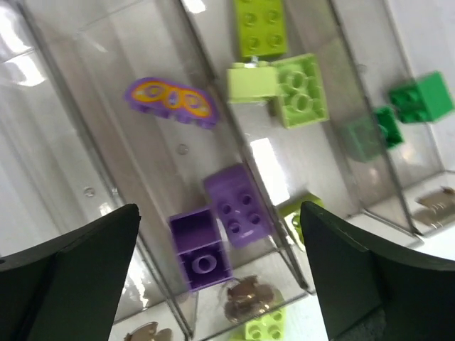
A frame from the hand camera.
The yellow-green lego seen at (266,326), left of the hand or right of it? right
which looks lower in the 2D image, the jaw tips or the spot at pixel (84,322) the spot at pixel (84,322)
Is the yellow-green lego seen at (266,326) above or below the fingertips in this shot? below
